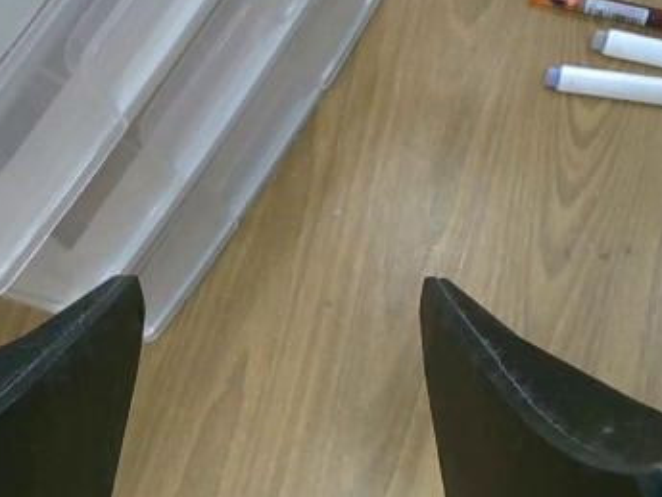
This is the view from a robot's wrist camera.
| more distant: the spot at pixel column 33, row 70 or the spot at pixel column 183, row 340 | the spot at pixel column 183, row 340 |
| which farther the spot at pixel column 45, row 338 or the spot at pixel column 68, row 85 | the spot at pixel column 68, row 85 |
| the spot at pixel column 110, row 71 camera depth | 10 in |
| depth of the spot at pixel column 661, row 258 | 14 in |
